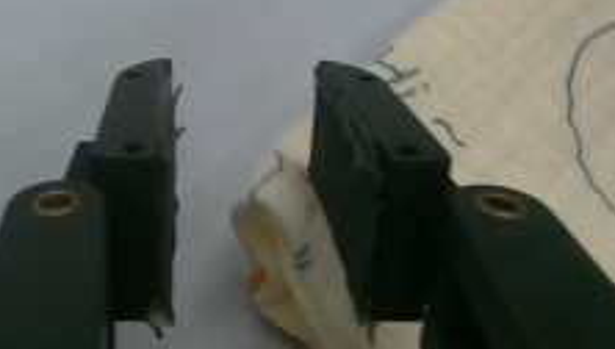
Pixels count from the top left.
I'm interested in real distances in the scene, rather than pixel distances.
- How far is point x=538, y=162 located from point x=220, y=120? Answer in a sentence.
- A straight line from point x=538, y=162 to point x=220, y=120 would be 6.6 cm long.
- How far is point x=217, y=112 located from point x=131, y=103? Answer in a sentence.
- A straight line from point x=217, y=112 to point x=131, y=103 would be 5.2 cm long.
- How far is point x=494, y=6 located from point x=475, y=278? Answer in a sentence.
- A straight line from point x=494, y=6 to point x=475, y=278 would be 8.4 cm long.
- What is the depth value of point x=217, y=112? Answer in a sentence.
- Measured from the camera, point x=217, y=112 is 13.9 cm away.
